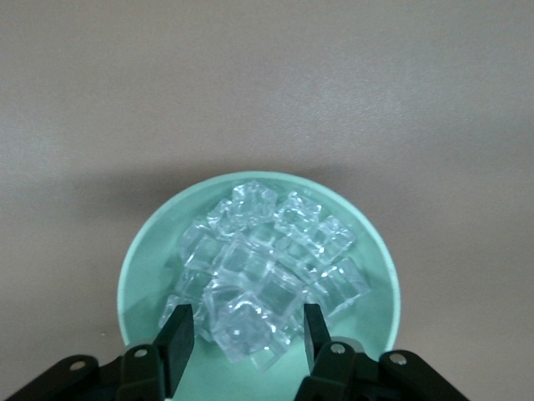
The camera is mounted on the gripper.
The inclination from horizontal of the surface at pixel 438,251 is 0 degrees.
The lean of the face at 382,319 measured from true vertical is 19 degrees.
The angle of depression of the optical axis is 81 degrees.
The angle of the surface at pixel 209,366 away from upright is 37 degrees.
